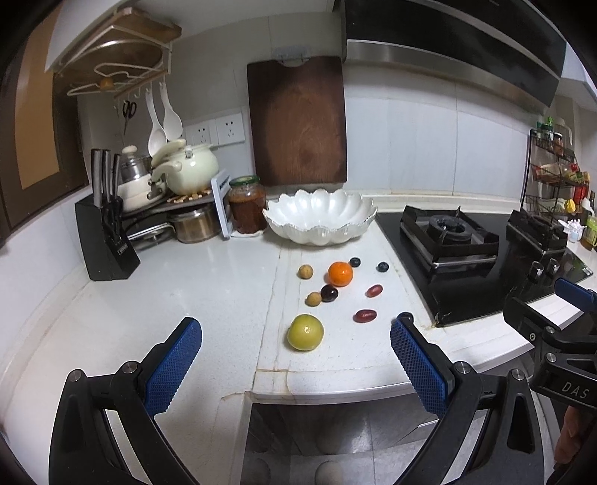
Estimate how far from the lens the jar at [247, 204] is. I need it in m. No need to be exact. 0.57 meters.
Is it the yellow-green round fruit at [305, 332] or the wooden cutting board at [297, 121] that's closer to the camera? The yellow-green round fruit.
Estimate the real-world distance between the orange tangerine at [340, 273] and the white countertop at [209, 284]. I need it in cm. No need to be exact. 26 centimeters.
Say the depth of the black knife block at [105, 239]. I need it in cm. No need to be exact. 41 centimeters.
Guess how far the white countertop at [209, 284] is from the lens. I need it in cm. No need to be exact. 44 centimeters.
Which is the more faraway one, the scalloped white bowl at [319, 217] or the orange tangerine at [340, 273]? The scalloped white bowl.
